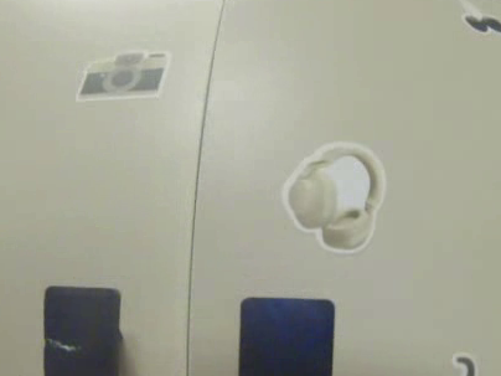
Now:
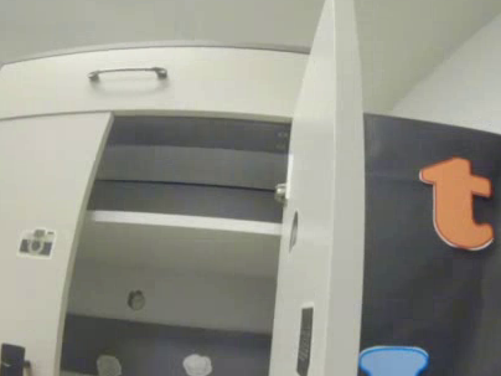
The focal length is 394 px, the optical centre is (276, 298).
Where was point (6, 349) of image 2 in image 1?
[64, 301]
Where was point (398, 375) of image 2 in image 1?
out of view
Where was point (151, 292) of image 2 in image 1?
hidden
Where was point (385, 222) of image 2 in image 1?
out of view
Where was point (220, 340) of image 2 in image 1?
hidden
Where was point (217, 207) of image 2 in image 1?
hidden
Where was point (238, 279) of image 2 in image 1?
hidden
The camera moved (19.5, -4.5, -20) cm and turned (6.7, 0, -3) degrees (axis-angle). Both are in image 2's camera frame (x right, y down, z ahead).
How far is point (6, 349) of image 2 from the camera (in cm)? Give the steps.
Same point in image 1: (64, 301)
Lens distortion: too large to triangulate
Estimated depth ≈ 33.0 cm
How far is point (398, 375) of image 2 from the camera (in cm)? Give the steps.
Same point in image 1: out of view, so can't triangulate
Estimated depth ≈ 77.4 cm
